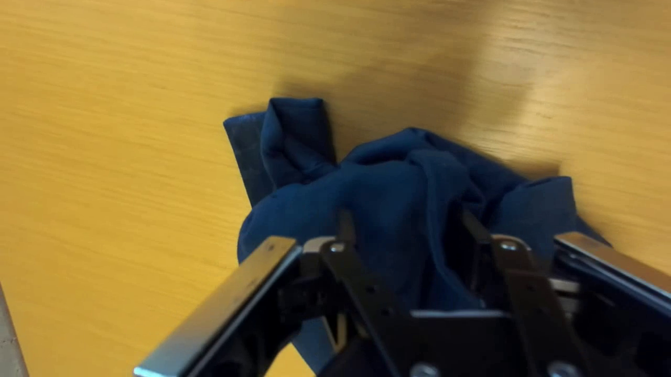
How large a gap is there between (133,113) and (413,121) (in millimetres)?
185

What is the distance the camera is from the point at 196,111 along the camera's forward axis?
24.6 cm

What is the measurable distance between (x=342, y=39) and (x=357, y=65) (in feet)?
0.051

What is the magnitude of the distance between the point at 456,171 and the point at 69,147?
275 mm

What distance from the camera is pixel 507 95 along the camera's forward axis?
7.80 inches

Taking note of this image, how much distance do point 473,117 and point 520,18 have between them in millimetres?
51

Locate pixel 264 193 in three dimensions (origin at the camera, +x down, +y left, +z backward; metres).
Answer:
(0.003, 0.046, -0.251)

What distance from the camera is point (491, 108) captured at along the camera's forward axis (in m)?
0.203

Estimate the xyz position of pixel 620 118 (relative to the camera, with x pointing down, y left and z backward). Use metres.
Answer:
(-0.035, -0.141, -0.190)

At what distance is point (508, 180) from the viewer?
0.207 metres

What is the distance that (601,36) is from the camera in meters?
0.178

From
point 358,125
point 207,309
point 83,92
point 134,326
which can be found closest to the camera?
point 207,309

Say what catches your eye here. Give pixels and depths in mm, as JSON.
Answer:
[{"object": "cloth", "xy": [377, 183], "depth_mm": 172}]

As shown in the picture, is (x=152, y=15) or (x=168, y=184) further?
(x=168, y=184)

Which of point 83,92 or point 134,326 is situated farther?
point 134,326

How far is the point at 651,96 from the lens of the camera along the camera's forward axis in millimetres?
183

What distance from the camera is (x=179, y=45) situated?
0.231 m

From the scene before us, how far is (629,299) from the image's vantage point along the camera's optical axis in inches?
4.04
